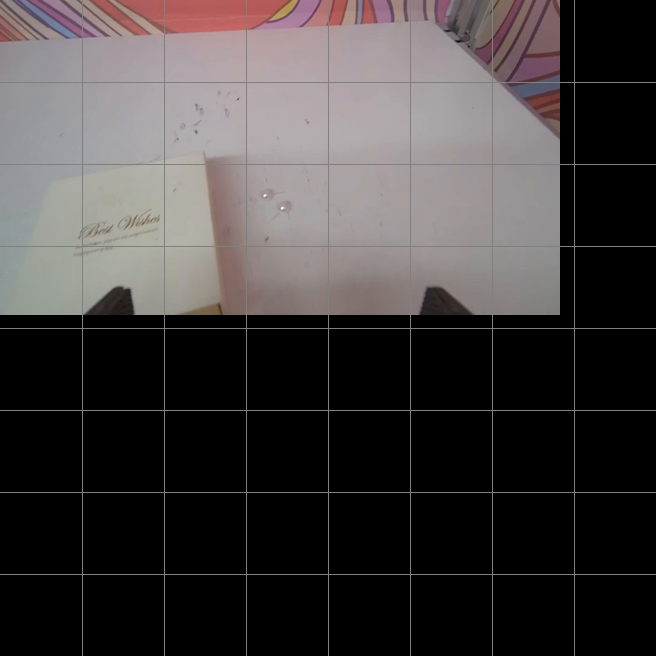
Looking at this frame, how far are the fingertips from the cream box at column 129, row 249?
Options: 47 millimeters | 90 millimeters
90 millimeters
